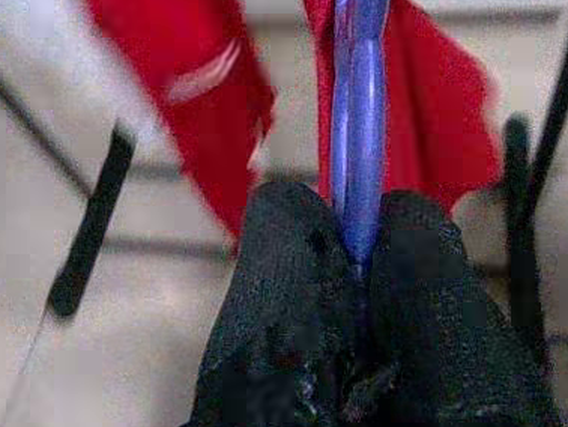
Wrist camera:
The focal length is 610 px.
- How far from the camera would you say the surface at [308, 260] is, in cm? Don't use digits.
- seven centimetres
- How far from the camera would you say the surface at [328, 345] is, in cm? Don't use digits.
- six centimetres
- How far from the camera would you say the surface at [504, 260] is, in cm? Don't use digits.
- eighty-eight centimetres
